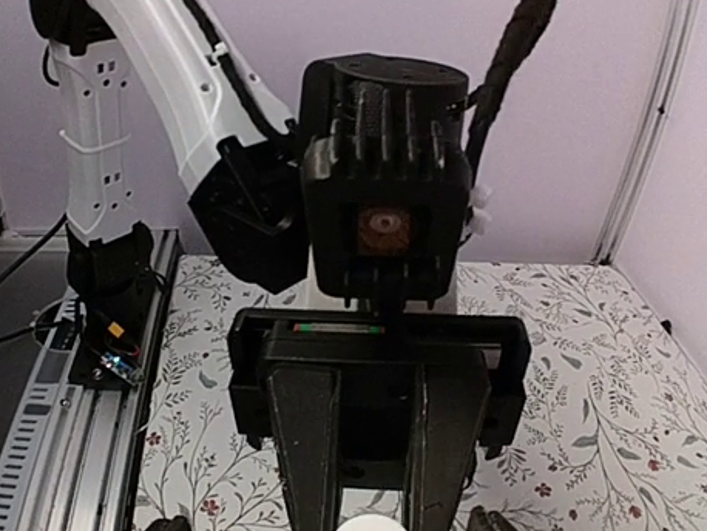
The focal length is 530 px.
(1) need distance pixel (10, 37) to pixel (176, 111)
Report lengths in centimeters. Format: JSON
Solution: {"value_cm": 48}
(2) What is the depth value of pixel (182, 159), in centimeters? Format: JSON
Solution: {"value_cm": 29}
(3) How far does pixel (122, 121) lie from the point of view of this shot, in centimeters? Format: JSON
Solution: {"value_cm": 41}
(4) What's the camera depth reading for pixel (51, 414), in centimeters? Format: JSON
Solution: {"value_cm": 45}
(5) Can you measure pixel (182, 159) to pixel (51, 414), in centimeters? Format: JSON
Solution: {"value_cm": 33}
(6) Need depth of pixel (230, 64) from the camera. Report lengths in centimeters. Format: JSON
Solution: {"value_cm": 29}
